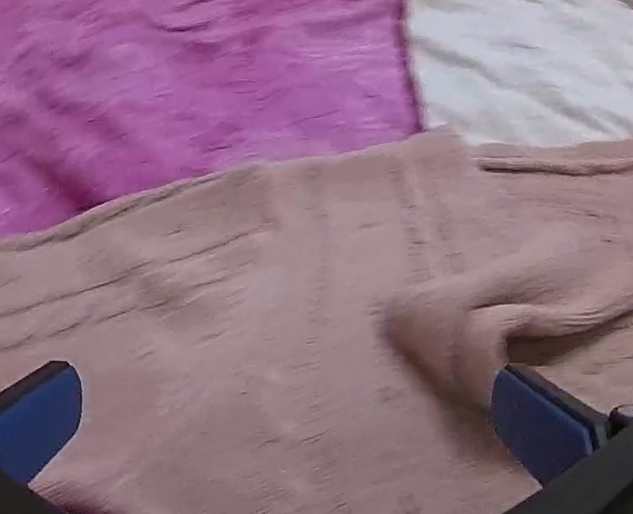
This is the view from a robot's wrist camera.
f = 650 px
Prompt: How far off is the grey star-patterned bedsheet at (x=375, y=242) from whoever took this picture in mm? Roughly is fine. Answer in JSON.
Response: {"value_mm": null}

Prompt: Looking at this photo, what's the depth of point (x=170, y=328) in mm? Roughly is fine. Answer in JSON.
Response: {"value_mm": 275}

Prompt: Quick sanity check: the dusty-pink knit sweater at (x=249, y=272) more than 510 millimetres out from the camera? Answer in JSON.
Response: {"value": false}

